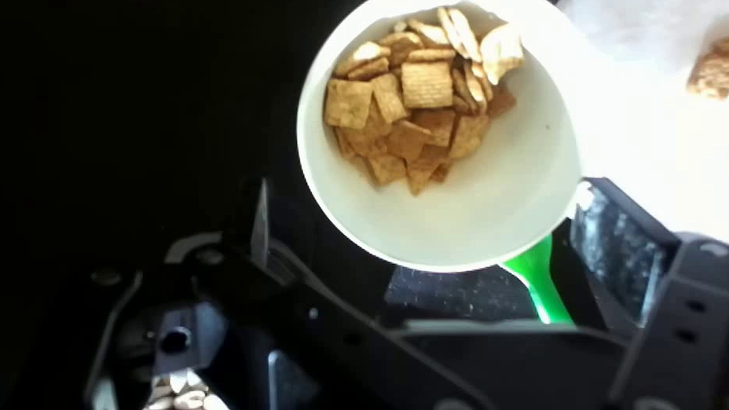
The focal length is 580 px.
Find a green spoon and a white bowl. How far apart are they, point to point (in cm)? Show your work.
Green spoon: pixel (529, 265), depth ≈ 28.7 cm
White bowl: pixel (449, 230), depth ≈ 24.5 cm
Offset across the image ≈ 5.6 cm
Depth offset = 28.7 − 24.5 = 4.2 cm
Total distance = √(offset across the image² + depth offset²) = √(5.6² + 4.2²) = 7.0 cm
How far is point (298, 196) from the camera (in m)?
0.295
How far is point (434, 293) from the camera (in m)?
0.304
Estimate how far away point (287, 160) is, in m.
0.290
